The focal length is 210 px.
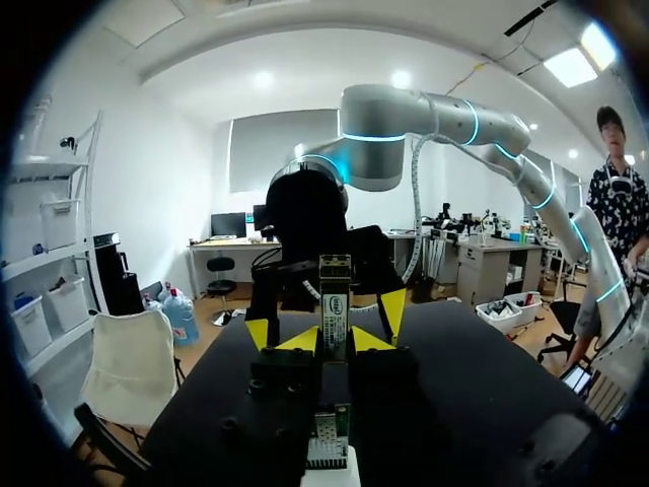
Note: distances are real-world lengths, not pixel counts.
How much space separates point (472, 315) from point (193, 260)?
2886 millimetres

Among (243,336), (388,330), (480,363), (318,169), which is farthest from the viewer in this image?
(243,336)

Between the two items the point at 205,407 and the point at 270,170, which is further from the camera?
the point at 270,170

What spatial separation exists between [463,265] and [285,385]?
211.3cm

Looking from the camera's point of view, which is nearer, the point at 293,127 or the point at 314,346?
the point at 314,346

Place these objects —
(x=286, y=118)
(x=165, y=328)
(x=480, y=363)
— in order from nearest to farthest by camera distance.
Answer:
(x=480, y=363) < (x=165, y=328) < (x=286, y=118)

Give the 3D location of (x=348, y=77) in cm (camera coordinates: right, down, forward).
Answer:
(16.1, -194.4, 185.8)

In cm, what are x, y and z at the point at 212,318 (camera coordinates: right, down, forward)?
(-131.6, 75.5, 195.0)

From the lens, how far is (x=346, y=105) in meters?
0.264

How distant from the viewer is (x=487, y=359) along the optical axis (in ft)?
0.987

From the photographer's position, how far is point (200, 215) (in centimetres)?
255.9

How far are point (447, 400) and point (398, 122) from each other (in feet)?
1.402

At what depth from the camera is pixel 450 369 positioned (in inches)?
11.99

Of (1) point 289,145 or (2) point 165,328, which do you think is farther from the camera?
(1) point 289,145

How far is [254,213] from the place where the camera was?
2686mm

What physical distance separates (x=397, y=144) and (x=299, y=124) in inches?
116.55

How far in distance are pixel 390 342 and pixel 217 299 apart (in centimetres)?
283.8

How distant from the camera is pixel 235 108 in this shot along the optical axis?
7.473 feet

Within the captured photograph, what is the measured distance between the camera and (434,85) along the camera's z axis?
180.7 cm

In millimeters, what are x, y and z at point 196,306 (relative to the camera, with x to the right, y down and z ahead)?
(-1719, 732, 2186)

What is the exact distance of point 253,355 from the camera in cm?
38.0

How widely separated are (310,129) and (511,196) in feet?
10.196

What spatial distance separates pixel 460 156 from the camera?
260.1cm
